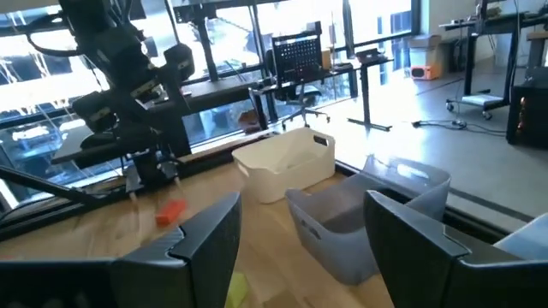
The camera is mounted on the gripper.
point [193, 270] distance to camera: 6 cm
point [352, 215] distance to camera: 46 cm
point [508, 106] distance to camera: 306 cm
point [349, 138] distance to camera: 322 cm
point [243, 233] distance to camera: 47 cm
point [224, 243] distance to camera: 8 cm
